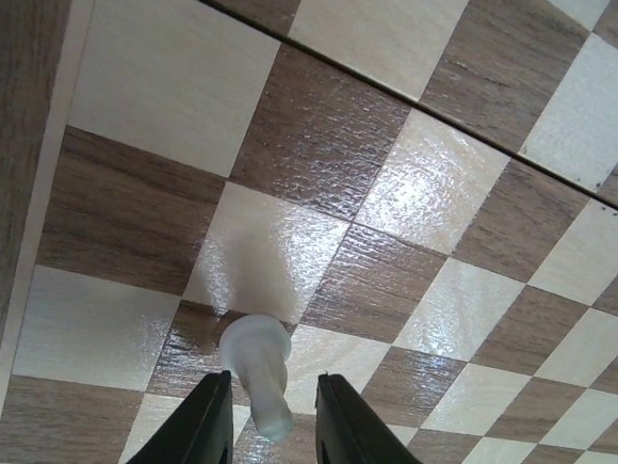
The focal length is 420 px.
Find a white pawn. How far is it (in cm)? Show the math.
Location: (254, 342)
Edges: (253, 315), (258, 432)
Span in pixels = √((258 − 253)² + (432 − 315)²) = 117 px
Physical span ≈ 2.7 cm
Distance = focal length × physical span ÷ span in pixels = 420 × 2.7 ÷ 117 = 9.7 cm
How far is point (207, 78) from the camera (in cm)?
7.5
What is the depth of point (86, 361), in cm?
9.7
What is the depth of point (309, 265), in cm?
9.9
